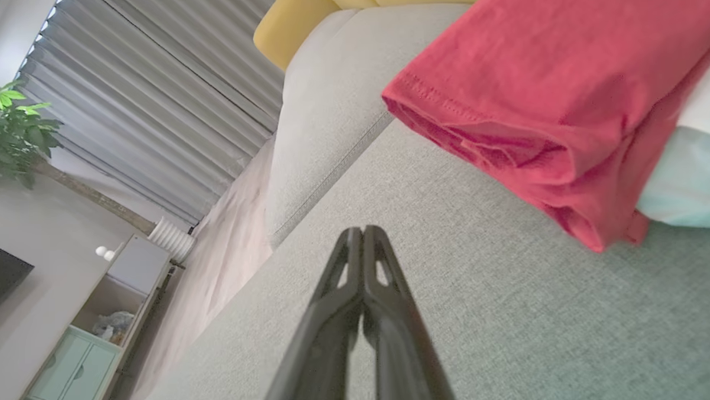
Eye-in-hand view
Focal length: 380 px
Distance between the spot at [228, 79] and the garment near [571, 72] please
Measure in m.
3.71
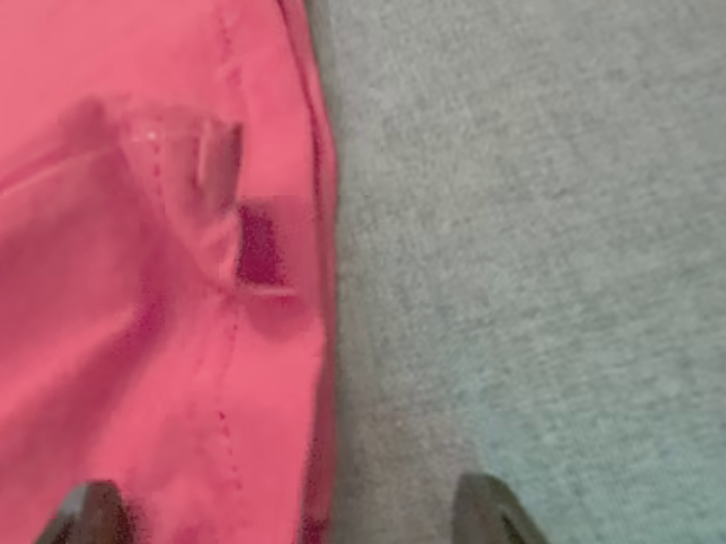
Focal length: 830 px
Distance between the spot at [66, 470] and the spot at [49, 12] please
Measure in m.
0.15
